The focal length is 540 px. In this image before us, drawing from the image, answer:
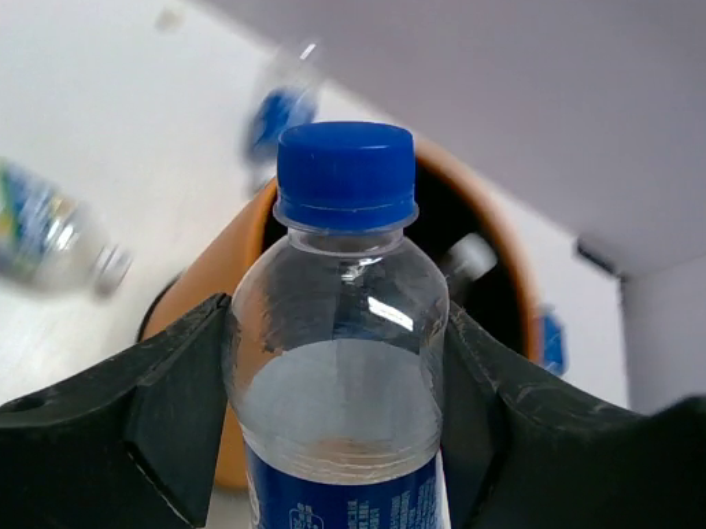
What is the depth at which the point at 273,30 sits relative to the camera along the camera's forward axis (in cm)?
67.7

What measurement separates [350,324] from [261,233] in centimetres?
18.4

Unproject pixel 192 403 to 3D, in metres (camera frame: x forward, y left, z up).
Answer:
(0.108, 0.032, -0.028)

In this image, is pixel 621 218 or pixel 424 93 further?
pixel 621 218

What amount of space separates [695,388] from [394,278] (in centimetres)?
90.1

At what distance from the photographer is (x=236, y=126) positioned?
2.054ft

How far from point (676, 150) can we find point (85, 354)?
2.507 ft

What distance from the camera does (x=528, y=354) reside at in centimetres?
37.5

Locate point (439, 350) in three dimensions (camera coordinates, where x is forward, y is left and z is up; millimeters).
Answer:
(126, -20, -20)

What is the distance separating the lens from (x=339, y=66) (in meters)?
0.709

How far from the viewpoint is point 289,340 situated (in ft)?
0.386

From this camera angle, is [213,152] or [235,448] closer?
[235,448]

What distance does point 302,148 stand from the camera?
110mm

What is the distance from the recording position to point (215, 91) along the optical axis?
628mm

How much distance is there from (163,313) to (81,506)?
0.389 metres

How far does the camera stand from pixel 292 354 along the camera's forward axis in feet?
0.384

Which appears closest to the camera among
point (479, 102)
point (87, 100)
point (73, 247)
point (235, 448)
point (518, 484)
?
point (518, 484)

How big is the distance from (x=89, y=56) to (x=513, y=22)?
0.472m

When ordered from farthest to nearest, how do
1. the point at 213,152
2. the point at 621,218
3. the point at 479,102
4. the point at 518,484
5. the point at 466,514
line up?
1. the point at 621,218
2. the point at 479,102
3. the point at 213,152
4. the point at 466,514
5. the point at 518,484

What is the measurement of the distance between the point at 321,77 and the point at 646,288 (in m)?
0.701

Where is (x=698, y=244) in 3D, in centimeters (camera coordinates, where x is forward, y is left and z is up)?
(88.9, -57.6, 3.3)

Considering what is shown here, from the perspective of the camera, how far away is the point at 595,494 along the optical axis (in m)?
0.053
